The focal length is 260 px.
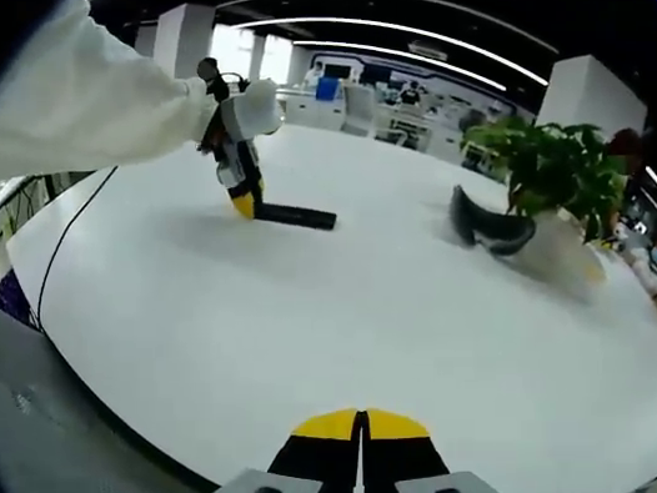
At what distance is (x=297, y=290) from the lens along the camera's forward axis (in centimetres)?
28.6

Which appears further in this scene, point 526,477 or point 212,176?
point 212,176

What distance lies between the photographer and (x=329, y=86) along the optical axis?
3095 millimetres

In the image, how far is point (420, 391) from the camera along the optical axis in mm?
197

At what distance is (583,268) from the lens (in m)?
0.353

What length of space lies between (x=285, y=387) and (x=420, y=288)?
203 mm

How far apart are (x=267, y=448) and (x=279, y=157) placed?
2.159 ft

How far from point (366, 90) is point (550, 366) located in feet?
6.932

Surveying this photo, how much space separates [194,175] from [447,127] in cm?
289.8

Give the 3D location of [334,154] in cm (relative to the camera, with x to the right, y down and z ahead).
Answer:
(1.2, -28.0, 76.2)

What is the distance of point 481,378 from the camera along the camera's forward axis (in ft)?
0.682

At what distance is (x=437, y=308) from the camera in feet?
0.939

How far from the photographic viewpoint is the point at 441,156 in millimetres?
2406

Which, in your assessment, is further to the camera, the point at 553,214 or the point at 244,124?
the point at 553,214

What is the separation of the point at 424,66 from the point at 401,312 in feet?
19.463

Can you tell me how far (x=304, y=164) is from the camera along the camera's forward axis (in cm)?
64.4

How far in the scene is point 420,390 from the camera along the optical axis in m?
0.198

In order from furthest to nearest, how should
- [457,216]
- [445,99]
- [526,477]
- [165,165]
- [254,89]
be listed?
[445,99] → [165,165] → [457,216] → [254,89] → [526,477]

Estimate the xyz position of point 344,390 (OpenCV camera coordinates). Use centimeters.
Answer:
(1.1, 11.8, 19.5)

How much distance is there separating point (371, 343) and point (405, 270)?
0.440ft

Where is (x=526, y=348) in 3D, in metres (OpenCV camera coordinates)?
(0.245, 0.121, 0.241)

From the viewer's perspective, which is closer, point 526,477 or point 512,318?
point 526,477

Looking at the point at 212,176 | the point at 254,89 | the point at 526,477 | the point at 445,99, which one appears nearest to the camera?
the point at 526,477
